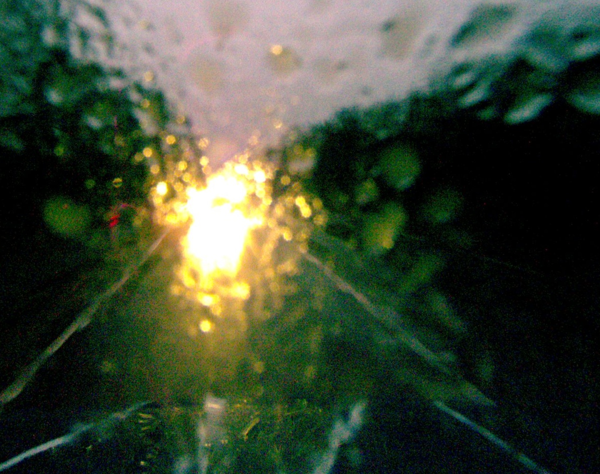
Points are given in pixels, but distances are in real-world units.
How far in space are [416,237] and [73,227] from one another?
13271 millimetres

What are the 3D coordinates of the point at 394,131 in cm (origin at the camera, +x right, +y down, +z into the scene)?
(709, -814, 3459)

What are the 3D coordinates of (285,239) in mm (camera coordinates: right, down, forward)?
(-430, 61, 12110)

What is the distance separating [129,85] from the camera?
47.9m

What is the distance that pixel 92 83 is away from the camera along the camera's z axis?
28.1 meters

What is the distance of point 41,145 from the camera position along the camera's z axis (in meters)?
22.8

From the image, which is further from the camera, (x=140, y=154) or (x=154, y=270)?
(x=140, y=154)

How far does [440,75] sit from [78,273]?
2681 cm

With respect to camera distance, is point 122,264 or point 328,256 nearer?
point 122,264

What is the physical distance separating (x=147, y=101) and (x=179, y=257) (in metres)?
47.1

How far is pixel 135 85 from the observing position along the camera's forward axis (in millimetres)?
48207

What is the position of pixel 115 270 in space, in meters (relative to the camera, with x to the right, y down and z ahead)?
(-3.64, 0.70, 8.22)

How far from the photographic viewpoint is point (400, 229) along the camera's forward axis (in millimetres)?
15062

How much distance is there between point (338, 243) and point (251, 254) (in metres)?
2.65

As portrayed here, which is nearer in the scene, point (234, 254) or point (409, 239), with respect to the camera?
point (234, 254)

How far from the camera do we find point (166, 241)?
38.1 ft

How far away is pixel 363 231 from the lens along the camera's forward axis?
14271 mm

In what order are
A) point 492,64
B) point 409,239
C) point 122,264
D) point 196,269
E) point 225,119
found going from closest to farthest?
point 225,119, point 196,269, point 122,264, point 409,239, point 492,64

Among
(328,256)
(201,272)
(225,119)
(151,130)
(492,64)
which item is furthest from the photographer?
(151,130)

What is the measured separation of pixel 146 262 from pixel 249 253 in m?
2.27

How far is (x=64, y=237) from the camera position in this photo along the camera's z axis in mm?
13579

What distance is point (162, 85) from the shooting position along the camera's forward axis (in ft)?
197

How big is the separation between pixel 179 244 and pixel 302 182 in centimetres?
5294
